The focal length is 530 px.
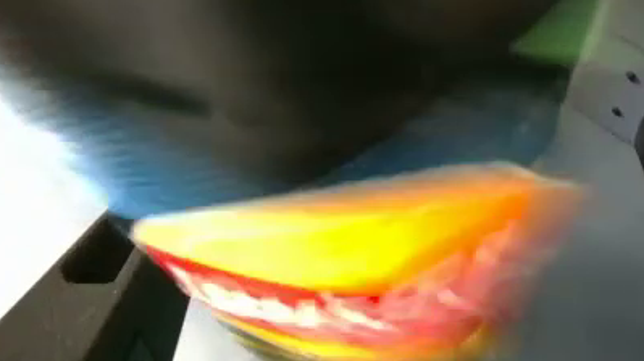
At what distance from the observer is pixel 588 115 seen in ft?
0.78

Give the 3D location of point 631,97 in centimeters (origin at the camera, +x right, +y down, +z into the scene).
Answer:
(13.8, -3.7, 21.7)

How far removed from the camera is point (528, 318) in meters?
0.20

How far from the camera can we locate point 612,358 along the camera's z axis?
190 mm

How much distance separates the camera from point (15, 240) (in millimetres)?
250

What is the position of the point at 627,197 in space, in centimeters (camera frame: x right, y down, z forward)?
(13.2, 0.8, 21.3)

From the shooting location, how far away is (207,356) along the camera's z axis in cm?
21.2

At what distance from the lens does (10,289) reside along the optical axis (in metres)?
0.24

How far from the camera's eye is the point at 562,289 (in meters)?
0.20

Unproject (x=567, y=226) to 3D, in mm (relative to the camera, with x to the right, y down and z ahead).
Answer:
(105, 20, 215)

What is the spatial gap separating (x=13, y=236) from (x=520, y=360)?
0.22 meters

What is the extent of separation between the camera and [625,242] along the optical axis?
20.6cm

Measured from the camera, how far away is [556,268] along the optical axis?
0.21 metres
